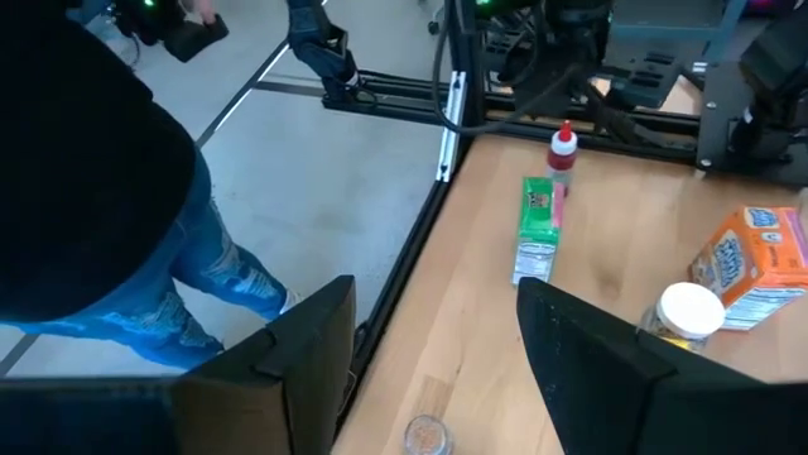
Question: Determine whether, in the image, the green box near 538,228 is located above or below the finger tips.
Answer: above

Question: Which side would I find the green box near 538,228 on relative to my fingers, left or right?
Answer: right

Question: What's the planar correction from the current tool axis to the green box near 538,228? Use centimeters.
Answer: right: 11.7, then down: 8.2

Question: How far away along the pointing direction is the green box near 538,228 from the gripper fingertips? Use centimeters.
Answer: 26.4

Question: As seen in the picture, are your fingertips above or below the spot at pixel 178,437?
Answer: above

